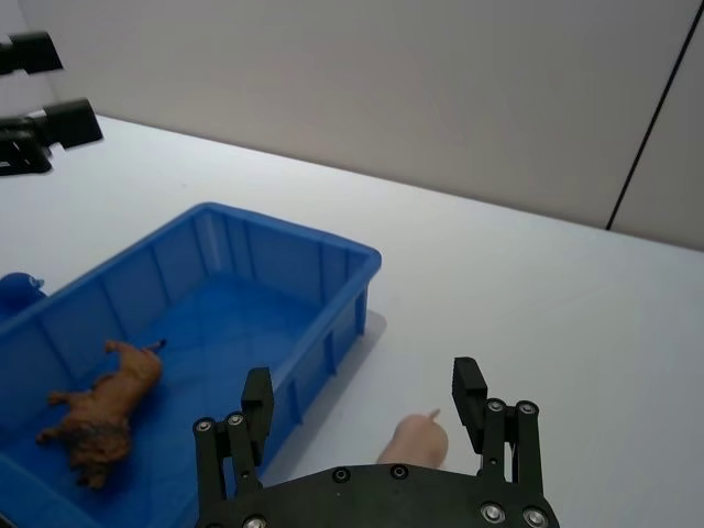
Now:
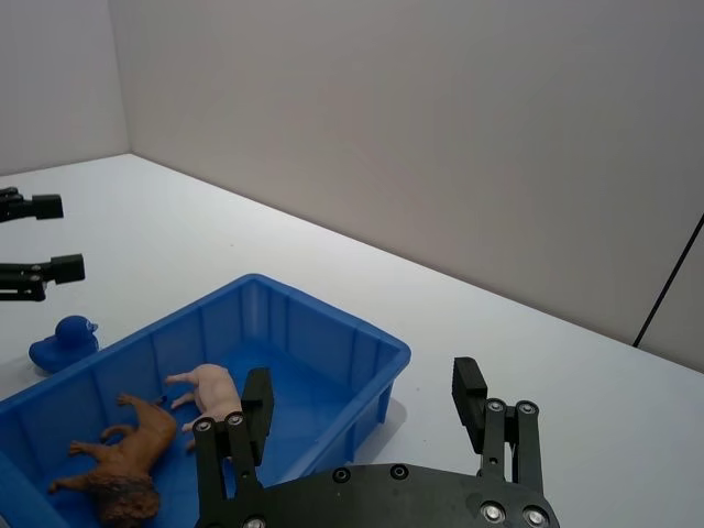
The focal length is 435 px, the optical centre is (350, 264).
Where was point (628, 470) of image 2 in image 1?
[610, 343]
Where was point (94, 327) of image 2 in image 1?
[39, 283]
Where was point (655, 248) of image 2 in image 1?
[622, 123]
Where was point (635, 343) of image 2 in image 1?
[608, 226]
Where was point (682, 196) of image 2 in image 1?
[648, 60]
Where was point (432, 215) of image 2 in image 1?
[392, 124]
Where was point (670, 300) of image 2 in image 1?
[640, 177]
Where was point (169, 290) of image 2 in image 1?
[123, 239]
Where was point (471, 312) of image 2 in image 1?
[442, 219]
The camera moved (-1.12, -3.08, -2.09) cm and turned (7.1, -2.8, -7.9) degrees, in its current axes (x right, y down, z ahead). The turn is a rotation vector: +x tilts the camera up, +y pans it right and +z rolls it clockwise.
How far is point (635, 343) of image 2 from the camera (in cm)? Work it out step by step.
Match in image 1: (608, 226)
Lens distortion: small
Without the rotation = (608, 226) rotated by (-7.1, 2.8, 7.9) degrees = (637, 318)
Disparity in y = 318 − 343 = -25 px
Pixels from centre = 318 − 264 = 54 px
Depth = (focal length × move down − pixels from centre × move ahead) / disparity = (435 × (-3.08) − 54 × (-2.09)) / (-25) = (-1339.8 − (-112.86)) / (-25) = -1226.94 / (-25) = 49.1 cm
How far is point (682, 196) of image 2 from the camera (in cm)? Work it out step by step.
Match in image 1: (648, 60)
Lens distortion: small
Without the rotation = (648, 60) rotated by (-7.1, 2.8, 7.9) degrees = (688, 159)
Disparity in y = 159 − 196 = -37 px
Pixels from centre = 159 − 264 = -105 px
Depth = (focal length × move down − pixels from centre × move ahead) / disparity = (435 × (-3.08) − (-105) × (-2.09)) / (-37) = (-1339.8 − 219.45) / (-37) = -1559.25 / (-37) = 42.1 cm
